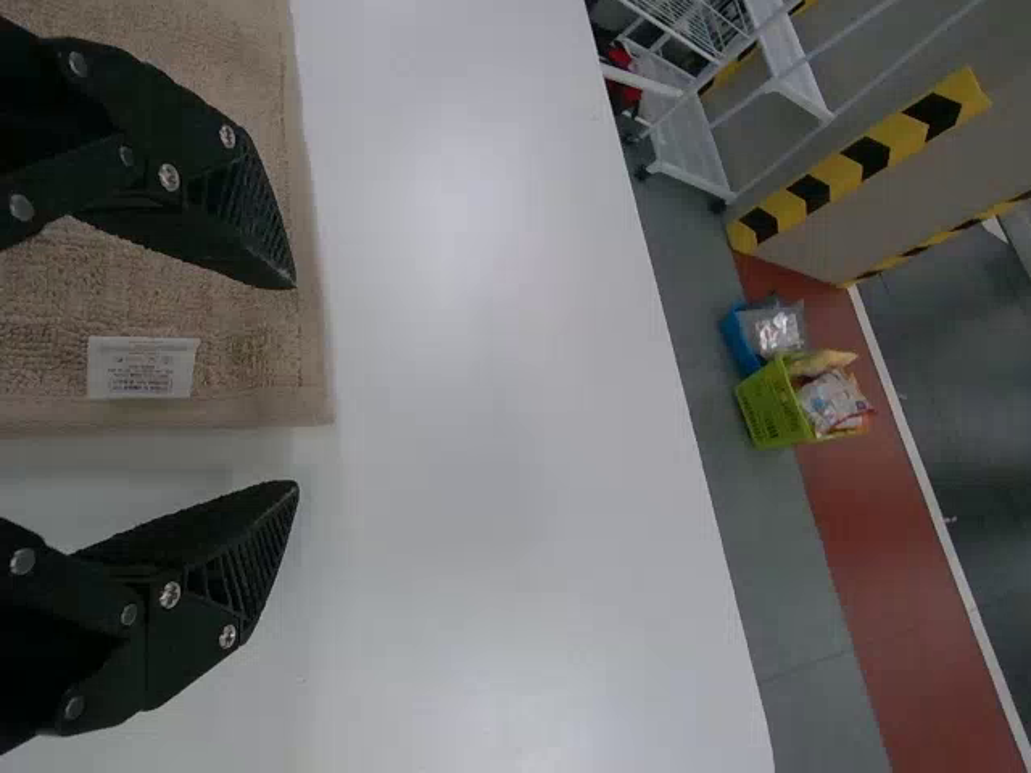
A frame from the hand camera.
Quick one: the white label narrower than 3.7 cm? Answer: Yes
With the gripper camera fixed, should the white label be shifted right or left to centre it horizontally? Answer: Right
